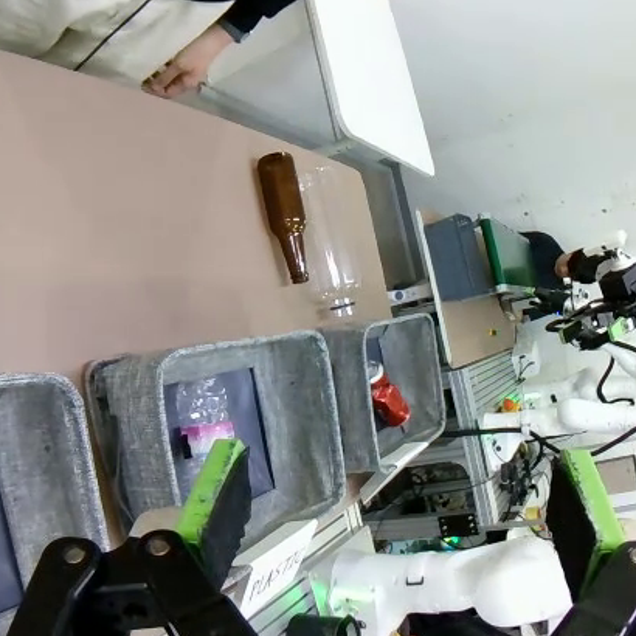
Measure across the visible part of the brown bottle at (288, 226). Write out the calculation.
Actual size: about 19.4 cm
Edges: (273, 155), (300, 282)
Size in the image = sqrt((300 - 273)^2 + (282 - 155)^2) = 130 px
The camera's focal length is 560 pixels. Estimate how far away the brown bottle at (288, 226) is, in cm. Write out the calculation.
Distance from the camera = focal length * actual size / size in the image = 560 * 19.4 / 130 = 83.6 cm
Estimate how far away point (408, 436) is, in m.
1.02
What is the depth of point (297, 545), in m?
0.61
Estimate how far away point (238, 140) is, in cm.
79.3
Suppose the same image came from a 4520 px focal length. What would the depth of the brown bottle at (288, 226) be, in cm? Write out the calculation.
Distance from the camera = focal length * actual size / size in the image = 4520 * 19.4 / 130 = 674.5 cm
